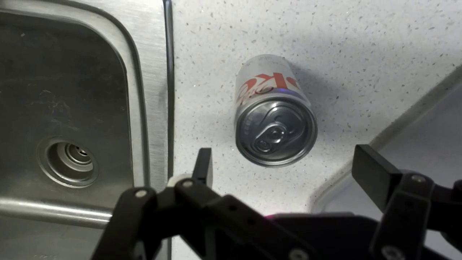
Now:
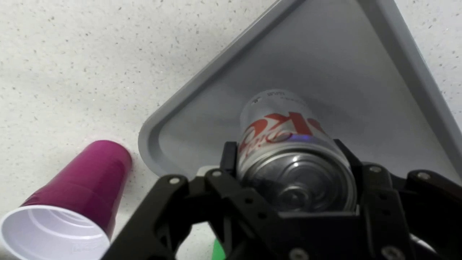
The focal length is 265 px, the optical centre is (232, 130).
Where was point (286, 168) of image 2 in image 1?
moved
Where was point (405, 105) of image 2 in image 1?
out of view
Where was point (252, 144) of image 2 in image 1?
moved
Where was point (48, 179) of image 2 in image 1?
out of view
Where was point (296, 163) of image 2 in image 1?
moved
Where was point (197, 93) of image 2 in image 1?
hidden
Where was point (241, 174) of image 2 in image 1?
moved
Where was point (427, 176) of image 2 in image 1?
on the gripper
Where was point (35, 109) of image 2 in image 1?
hidden
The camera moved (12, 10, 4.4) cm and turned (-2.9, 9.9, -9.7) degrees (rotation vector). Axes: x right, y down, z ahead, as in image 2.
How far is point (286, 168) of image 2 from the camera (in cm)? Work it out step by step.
Same point in image 1: it moved, so can't triangulate
Depth by eye ≈ 12.7 cm
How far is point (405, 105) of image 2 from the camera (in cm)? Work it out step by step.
Same point in image 1: out of view, so can't triangulate
Depth by eye ≈ 30.9 cm
